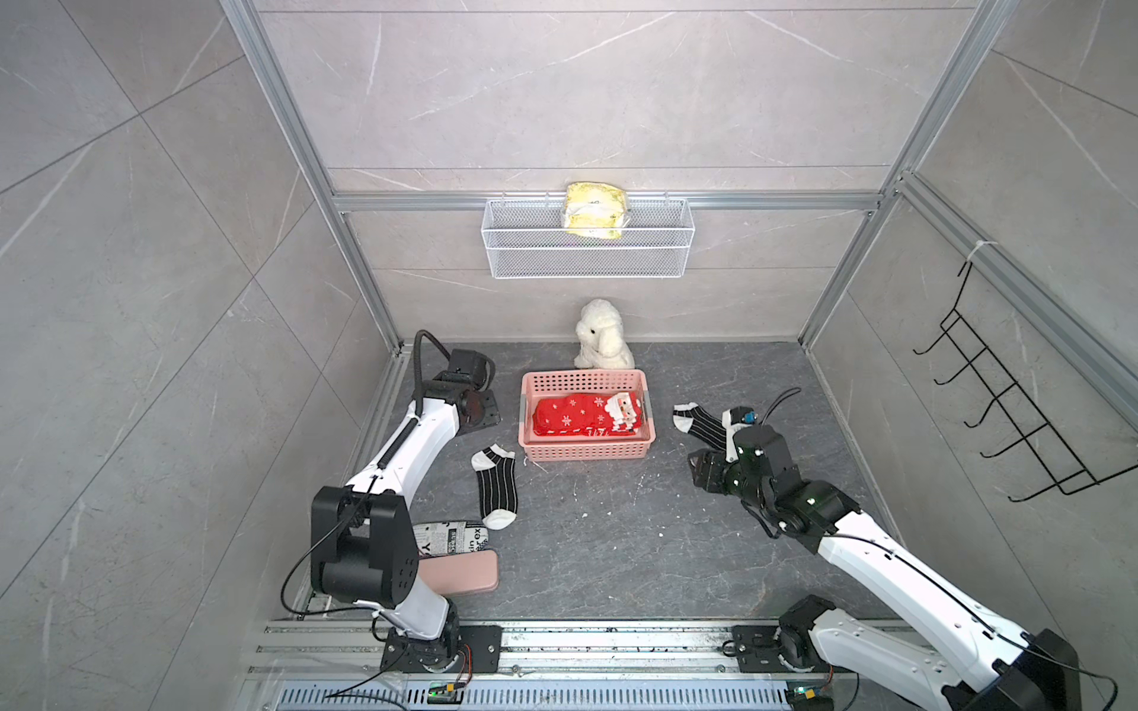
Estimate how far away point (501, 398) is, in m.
1.108
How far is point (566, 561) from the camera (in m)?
0.853
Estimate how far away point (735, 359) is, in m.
1.195
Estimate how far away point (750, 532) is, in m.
0.890
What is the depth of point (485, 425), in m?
0.811
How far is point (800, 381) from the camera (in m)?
1.146
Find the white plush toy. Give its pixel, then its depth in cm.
(598, 330), 99.3 cm
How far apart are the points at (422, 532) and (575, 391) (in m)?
0.473
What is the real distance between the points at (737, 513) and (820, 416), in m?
0.358
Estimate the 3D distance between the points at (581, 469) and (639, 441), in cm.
15.1
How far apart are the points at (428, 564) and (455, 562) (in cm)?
5.2
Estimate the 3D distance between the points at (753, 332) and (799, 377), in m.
0.185
